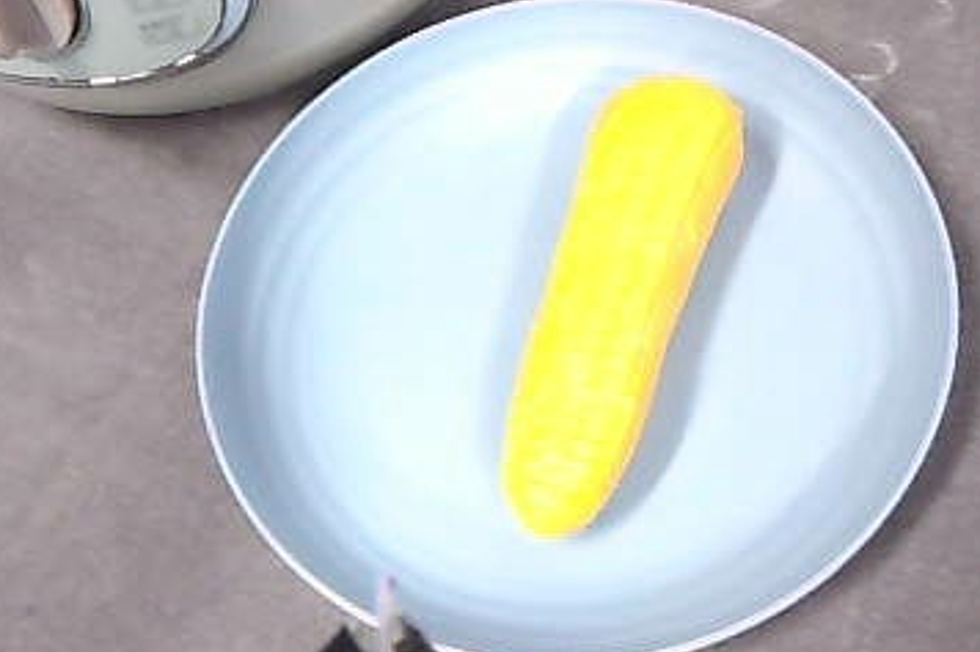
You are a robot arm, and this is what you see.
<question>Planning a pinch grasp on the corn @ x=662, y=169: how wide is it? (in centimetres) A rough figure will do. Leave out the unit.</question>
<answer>3</answer>
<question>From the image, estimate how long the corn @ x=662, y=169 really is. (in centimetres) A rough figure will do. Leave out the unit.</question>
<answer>13</answer>
